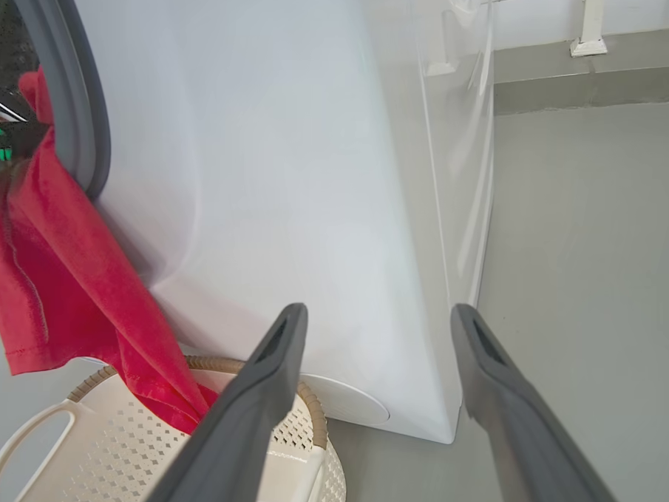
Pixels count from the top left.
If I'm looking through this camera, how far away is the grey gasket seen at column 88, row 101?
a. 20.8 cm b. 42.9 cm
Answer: a.
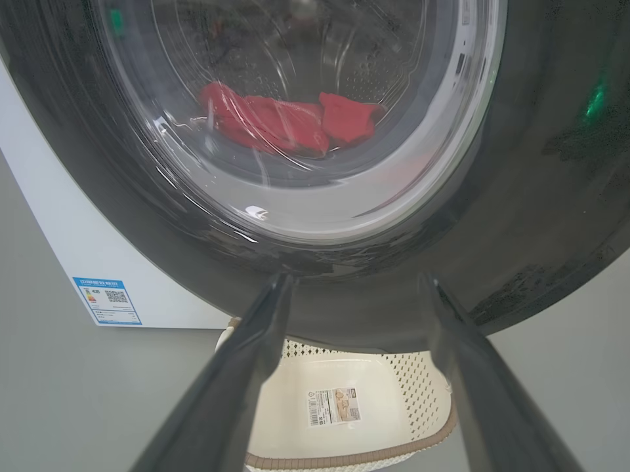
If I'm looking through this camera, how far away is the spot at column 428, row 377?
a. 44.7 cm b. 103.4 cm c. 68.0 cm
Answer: a.
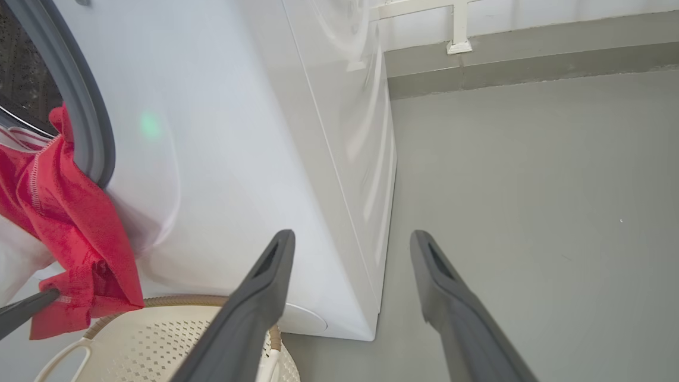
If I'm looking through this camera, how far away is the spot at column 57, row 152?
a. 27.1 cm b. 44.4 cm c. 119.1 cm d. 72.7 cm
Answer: a.
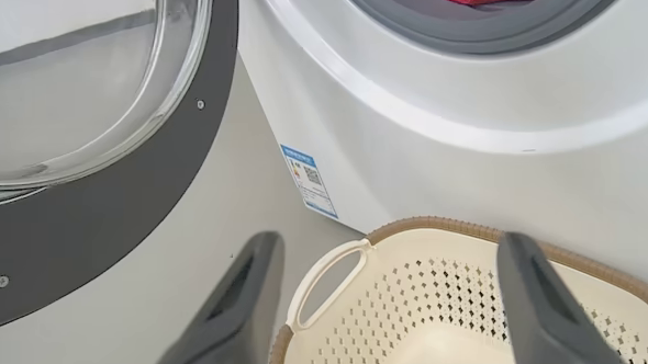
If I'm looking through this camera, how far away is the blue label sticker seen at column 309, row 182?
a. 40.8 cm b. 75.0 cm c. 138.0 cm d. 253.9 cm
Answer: b.
